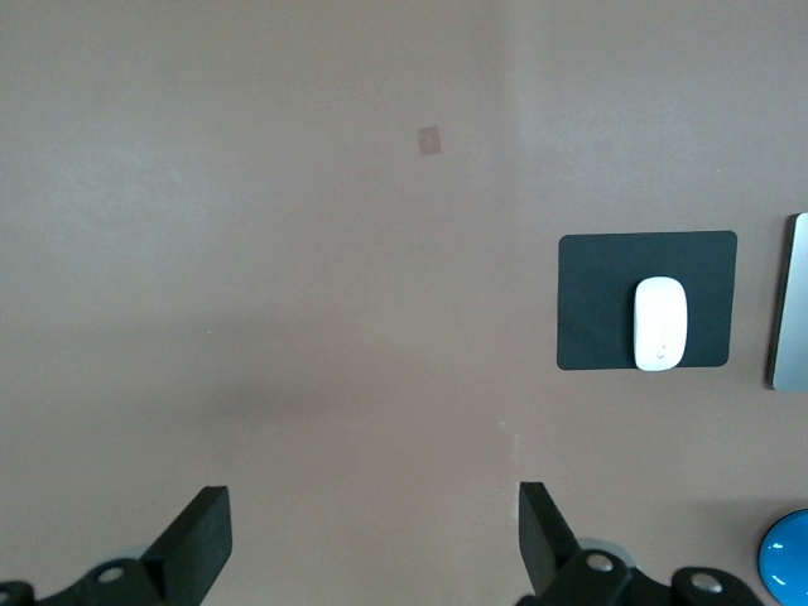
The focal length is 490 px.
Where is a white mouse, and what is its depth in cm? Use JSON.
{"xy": [660, 302], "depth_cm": 55.6}
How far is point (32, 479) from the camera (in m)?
0.626
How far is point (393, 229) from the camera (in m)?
0.565
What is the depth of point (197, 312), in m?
0.584
